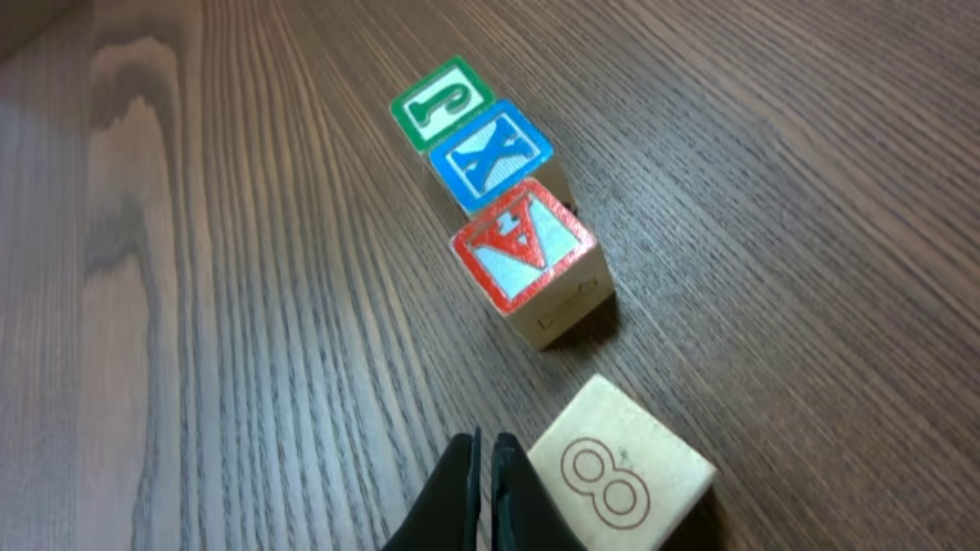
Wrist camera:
If the image is covered over from the top downward, is the red-faced cube @ (525,247) hidden before the green-faced cube @ (450,94)? -> no
Calling sorted(objects, key=lambda o: o.y) on pixel coordinates with y pointing down, which is first, the red-faced cube @ (525,247) or the green-faced cube @ (450,94)? -> the green-faced cube
